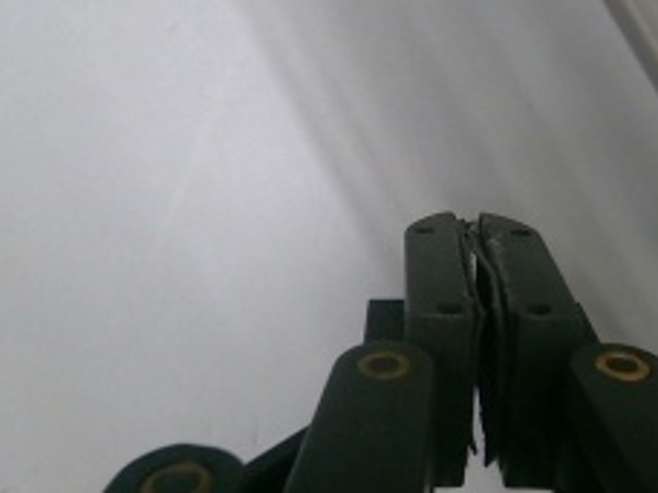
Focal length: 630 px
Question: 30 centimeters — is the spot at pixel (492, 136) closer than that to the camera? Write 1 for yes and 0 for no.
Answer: 1

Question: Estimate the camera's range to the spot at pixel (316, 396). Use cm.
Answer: ~12.8 centimeters

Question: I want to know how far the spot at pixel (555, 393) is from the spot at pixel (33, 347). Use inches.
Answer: ~4.2 inches

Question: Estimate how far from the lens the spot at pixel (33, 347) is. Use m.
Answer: ~0.137 meters

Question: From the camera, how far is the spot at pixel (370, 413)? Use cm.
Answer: ~6.3 centimeters

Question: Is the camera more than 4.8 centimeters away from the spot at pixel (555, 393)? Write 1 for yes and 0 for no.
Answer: 1

